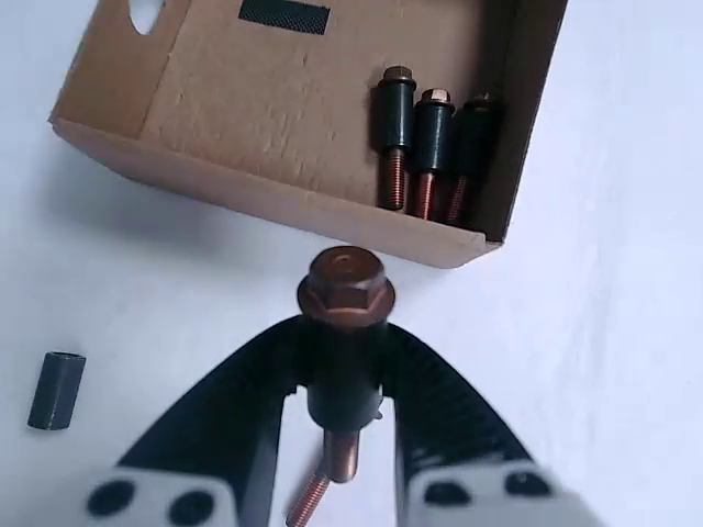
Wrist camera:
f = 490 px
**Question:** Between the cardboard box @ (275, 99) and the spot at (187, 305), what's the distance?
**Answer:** Approximately 120 mm

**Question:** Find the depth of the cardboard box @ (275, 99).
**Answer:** Approximately 271 mm

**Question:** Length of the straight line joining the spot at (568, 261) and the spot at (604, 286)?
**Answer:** Approximately 22 mm

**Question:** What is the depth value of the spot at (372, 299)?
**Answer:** Approximately 112 mm

